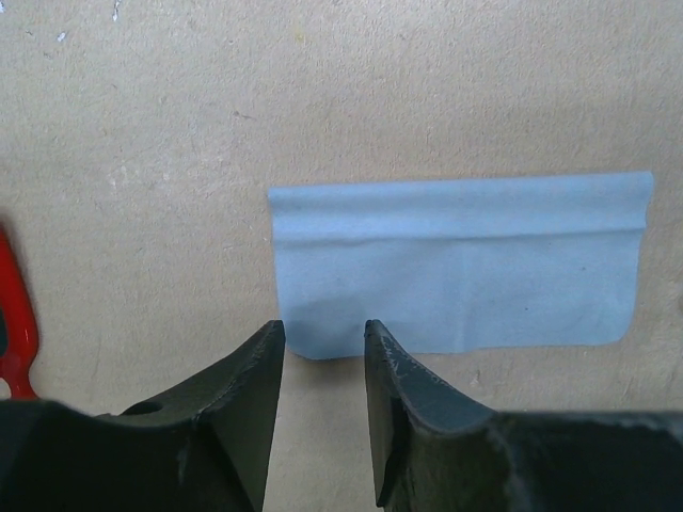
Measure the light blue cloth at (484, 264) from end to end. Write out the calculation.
Actual size ≈ 13.8 cm
Endpoints: (276, 274), (637, 258)
Size in the image = √((637 − 276)² + (274 − 258)²) = 361 px
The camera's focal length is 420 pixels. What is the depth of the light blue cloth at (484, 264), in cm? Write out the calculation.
Depth = focal length × actual size / size in the image = 420 × 13.8 / 361 = 16.1 cm
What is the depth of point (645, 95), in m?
0.146
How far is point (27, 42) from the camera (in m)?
0.141
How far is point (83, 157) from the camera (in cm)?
14.9
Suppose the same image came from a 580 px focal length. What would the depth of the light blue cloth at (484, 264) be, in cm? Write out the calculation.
Depth = focal length × actual size / size in the image = 580 × 13.8 / 361 = 22.2 cm
